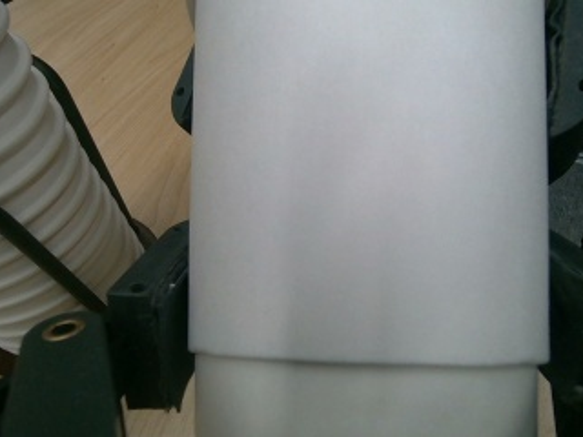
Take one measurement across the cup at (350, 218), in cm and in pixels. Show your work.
Real span ≈ 6.2 cm
Opposite edges: (190, 218), (547, 218)
Apparent span = 547 - 190 = 357 px
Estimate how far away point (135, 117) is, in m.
0.34
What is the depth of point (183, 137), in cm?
32.6
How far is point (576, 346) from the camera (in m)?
0.07
